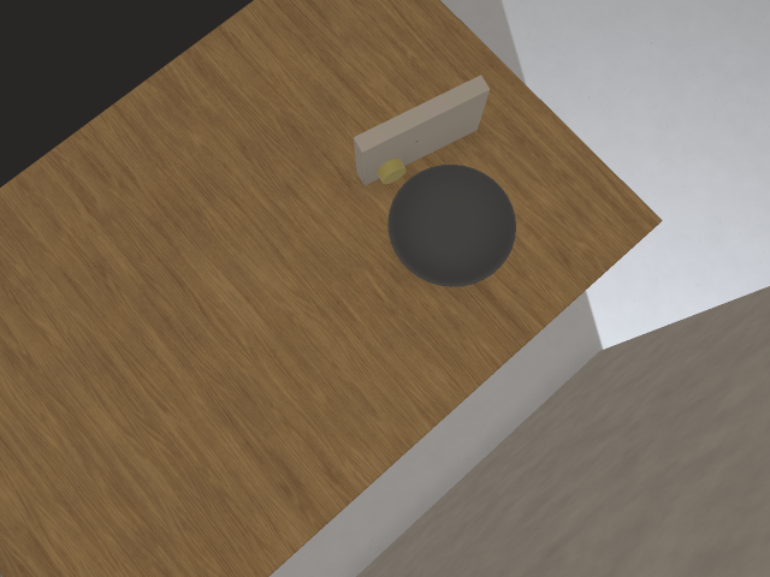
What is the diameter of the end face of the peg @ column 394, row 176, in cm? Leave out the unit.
4.3
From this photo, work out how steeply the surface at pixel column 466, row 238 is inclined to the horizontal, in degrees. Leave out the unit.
0
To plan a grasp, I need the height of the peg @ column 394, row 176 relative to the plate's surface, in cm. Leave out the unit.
2.0
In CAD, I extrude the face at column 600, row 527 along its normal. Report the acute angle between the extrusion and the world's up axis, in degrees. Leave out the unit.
90
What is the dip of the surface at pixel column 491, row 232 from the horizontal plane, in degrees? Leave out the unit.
40
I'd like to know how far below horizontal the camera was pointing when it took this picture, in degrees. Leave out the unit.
78
